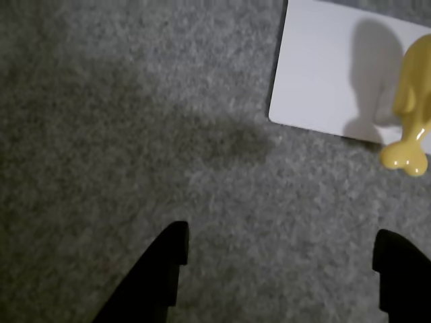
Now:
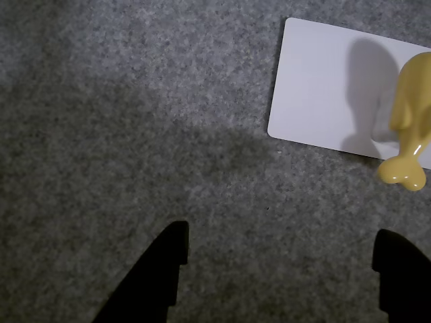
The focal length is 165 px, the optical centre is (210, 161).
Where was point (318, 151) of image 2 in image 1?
[319, 136]
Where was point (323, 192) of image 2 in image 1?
[324, 178]
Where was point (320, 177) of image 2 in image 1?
[321, 162]
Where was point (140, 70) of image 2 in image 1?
[138, 52]
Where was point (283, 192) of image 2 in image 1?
[284, 178]
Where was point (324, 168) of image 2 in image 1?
[325, 153]
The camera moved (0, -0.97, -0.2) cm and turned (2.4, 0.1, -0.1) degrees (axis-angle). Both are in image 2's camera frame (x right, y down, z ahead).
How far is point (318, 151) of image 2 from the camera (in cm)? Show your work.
In image 1: (319, 136)
Lens distortion: small
Corrected for the turn = (319, 136) rotated by (-2.4, -0.1, 0.1) degrees = (318, 143)
Parallax in y = 143 - 151 = -8 px, too small to triangulate
Depth ~ 20.1 cm
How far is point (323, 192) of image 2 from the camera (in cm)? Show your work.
In image 1: (324, 178)
Lens distortion: small
Corrected for the turn = (324, 178) rotated by (-2.4, -0.1, 0.1) degrees = (324, 185)
Parallax in y = 185 - 192 = -7 px, too small to triangulate
Depth ~ 20.0 cm
